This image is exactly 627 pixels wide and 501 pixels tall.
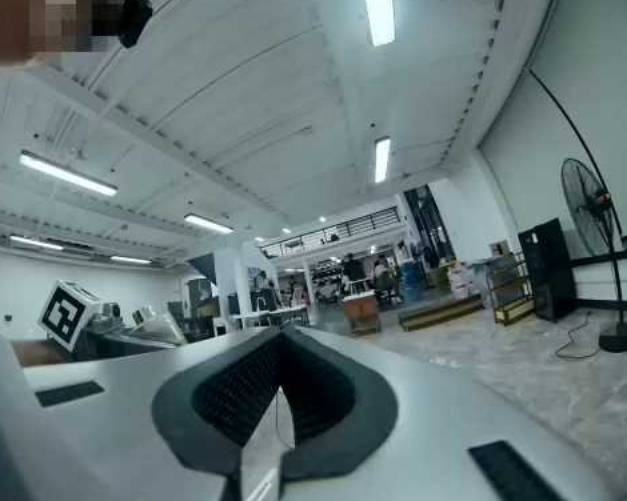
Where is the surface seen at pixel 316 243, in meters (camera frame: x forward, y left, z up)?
(6.497, -0.113, 0.235)

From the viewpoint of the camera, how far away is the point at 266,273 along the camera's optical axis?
5.57 metres

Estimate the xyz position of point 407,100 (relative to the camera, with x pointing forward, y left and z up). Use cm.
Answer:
(199.4, -120.9, 177.0)

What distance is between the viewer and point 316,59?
4.236ft

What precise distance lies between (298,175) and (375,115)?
4.890 ft

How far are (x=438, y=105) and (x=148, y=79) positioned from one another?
130.36 inches

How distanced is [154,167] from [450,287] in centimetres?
630.9

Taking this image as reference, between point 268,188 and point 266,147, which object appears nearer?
point 266,147

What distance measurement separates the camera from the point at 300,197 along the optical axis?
403.0 centimetres

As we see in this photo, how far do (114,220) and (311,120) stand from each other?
3.96 meters

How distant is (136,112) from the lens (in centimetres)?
115.4

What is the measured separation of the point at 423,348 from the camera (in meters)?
2.51

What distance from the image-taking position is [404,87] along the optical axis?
69.99 inches

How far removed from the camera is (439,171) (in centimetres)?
402.1

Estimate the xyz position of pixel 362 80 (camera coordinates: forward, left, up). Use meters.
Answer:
(1.613, -0.549, 1.672)

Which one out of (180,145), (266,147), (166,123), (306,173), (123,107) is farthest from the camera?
(306,173)

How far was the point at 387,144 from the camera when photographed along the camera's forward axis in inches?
89.58

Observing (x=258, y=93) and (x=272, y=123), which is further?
(x=272, y=123)

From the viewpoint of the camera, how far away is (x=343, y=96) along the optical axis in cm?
169.8

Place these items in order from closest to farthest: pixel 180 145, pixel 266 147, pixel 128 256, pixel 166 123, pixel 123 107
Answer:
pixel 123 107 < pixel 166 123 < pixel 180 145 < pixel 266 147 < pixel 128 256

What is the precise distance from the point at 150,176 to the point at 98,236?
2912mm

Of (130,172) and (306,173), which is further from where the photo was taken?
(306,173)

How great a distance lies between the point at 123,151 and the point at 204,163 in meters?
1.02
